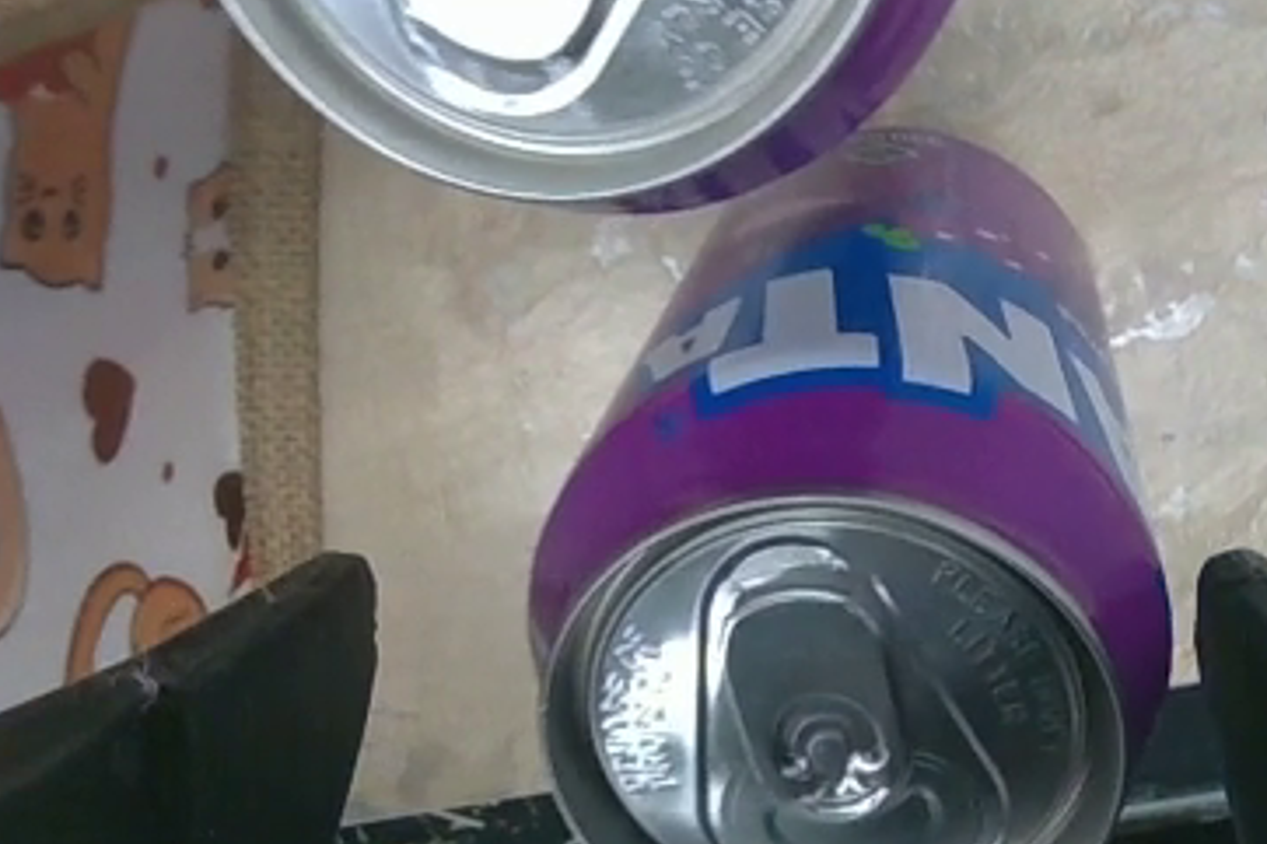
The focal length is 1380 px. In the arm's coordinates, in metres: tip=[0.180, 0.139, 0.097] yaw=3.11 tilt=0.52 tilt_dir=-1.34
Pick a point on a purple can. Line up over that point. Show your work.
Purple can: at (855, 597)
Where the gripper would land: (786, 584)
Gap right in the image ≈ 0.012 m
Gap up in the image ≈ 0.015 m
Image right, in the arm's axes = (cos(yaw), sin(yaw)) = (cos(3.11), sin(3.11)) = (-1.000, 0.032)
Image up, in the arm's axes = (-sin(yaw), cos(yaw)) = (-0.032, -1.000)
Move = gap right × image right + gap up × image up = 0.012 × (-1.000, 0.032) + 0.015 × (-0.032, -1.000) = (-0.012, -0.015) m
New position = tip + move = (0.180, 0.139) + (-0.012, -0.015) = (0.168, 0.124) m
Length of the move = √((-0.012)² + (-0.015)²) = 0.019 m
Lined up before moving (within 0.02 m)? 0.019 < 0.02, so yes
